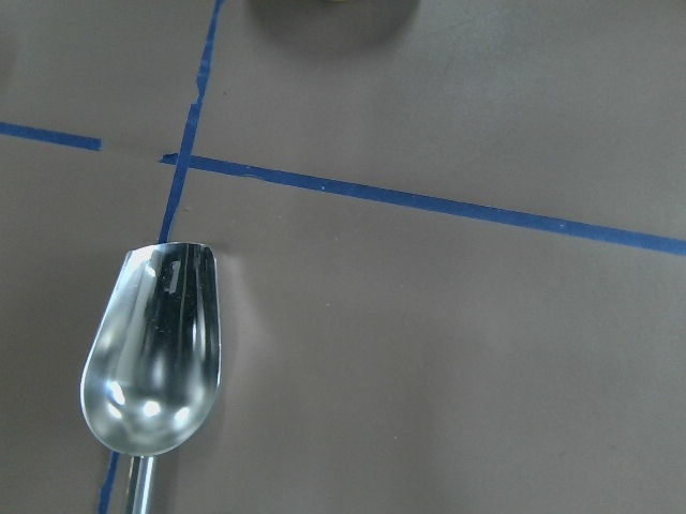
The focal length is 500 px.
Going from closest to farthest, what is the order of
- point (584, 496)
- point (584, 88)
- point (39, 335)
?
point (584, 496) < point (584, 88) < point (39, 335)

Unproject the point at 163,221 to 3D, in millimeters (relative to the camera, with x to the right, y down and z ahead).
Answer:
(-141, -27, 385)

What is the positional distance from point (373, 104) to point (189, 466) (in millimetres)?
301

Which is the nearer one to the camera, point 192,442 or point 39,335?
point 192,442

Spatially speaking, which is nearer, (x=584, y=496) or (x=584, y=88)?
(x=584, y=496)

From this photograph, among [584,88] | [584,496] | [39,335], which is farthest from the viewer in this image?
[39,335]

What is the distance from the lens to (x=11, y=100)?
414mm

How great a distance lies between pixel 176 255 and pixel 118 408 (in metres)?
0.113

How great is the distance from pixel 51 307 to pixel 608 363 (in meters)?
0.414

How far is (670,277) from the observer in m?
0.329

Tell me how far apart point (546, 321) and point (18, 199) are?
42.0cm

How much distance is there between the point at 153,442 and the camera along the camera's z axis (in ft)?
1.110

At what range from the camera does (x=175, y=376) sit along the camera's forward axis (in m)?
0.347

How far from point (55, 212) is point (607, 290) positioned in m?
0.420

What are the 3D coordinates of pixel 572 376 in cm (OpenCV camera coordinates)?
(15.4, 8.2, 33.3)

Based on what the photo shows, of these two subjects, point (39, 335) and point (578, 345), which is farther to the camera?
point (39, 335)

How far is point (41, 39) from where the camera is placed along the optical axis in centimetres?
41.5

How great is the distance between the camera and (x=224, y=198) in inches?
14.95

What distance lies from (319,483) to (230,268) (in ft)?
0.552

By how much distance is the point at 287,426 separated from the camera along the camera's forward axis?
35.8 cm

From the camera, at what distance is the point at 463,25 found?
36.4 cm

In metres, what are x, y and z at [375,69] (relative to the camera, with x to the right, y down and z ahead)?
(0.023, -0.139, 0.371)

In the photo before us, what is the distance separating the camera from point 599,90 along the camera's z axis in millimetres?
346
